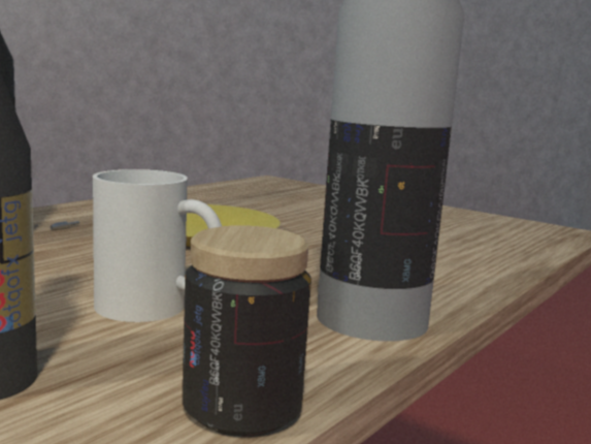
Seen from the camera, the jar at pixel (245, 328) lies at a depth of 12.7 in.
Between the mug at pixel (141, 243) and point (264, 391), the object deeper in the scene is the mug at pixel (141, 243).
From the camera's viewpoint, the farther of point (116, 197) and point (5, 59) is point (5, 59).
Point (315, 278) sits 24.4 in from the camera.
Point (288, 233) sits 14.2 in from the camera.
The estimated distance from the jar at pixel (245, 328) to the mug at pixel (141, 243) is 7.0 in.
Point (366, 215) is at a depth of 18.2 in.
